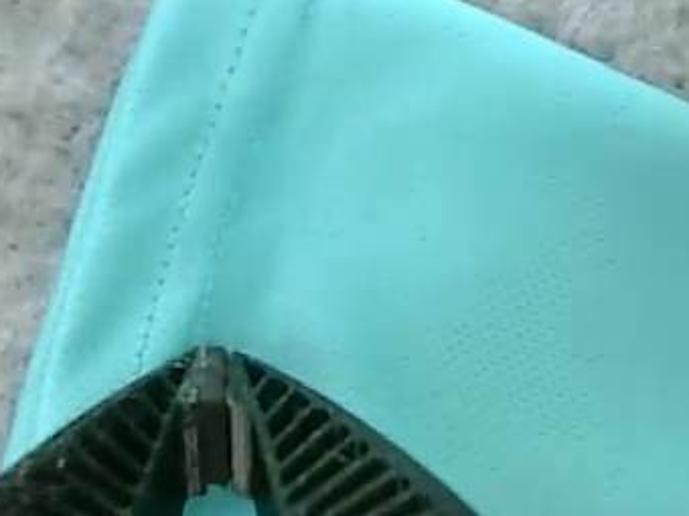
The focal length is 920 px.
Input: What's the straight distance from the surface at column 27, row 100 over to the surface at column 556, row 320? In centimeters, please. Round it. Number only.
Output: 8
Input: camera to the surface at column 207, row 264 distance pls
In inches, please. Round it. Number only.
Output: 5
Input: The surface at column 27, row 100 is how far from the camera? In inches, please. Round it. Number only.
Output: 5
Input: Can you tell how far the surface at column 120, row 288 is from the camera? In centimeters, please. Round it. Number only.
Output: 12
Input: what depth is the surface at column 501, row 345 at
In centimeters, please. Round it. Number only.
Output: 13
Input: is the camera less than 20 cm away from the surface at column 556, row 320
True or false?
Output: true
